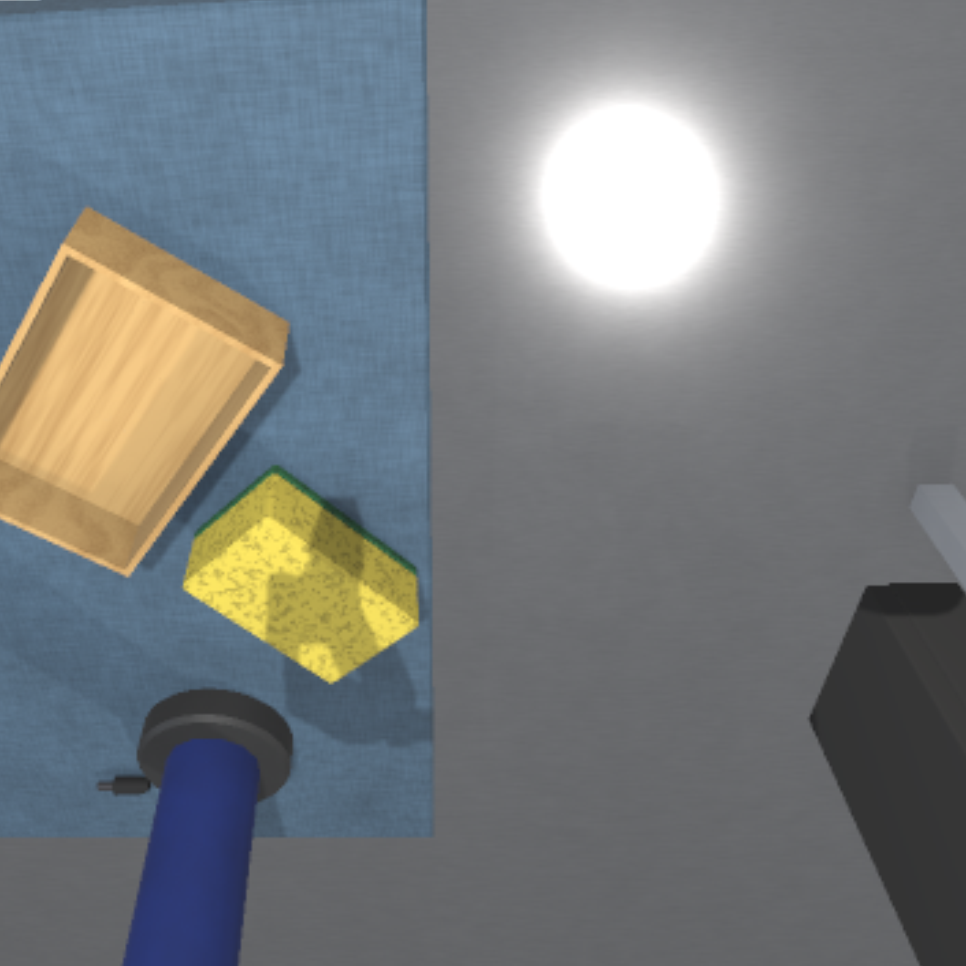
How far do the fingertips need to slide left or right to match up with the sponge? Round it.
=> 3 cm to the left.
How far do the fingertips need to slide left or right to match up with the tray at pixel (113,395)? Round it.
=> 11 cm to the left.
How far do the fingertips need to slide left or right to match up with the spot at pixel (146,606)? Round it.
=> 11 cm to the left.
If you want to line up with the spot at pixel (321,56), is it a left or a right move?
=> Left.
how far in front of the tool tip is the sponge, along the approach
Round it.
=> 24 cm.
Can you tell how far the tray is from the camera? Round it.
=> 42 cm.
